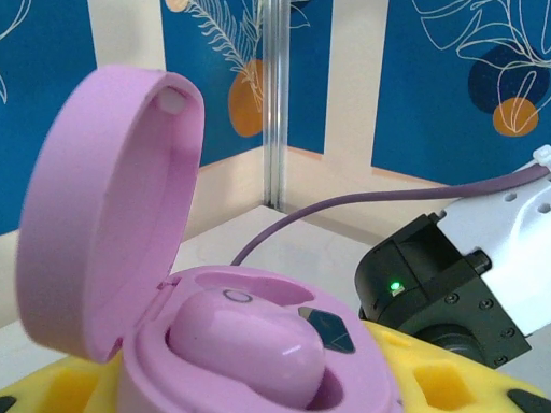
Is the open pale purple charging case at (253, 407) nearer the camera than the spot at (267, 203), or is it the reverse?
the open pale purple charging case at (253, 407)
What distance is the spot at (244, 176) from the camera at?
0.944 meters
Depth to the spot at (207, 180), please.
0.849 meters
